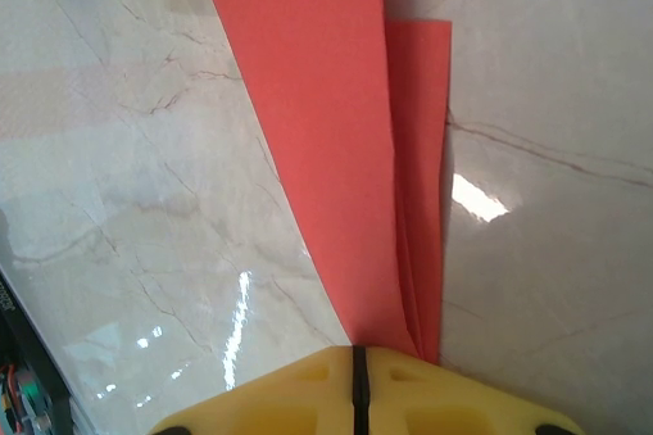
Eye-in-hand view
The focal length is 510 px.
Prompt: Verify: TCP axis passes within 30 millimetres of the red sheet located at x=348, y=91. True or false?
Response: False.

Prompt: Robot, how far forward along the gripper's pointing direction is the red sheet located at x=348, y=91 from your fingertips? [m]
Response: 0.010

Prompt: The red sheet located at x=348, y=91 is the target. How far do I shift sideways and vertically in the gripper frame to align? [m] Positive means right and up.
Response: -0.002, 0.050

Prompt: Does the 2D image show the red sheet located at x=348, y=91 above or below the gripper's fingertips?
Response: Above.

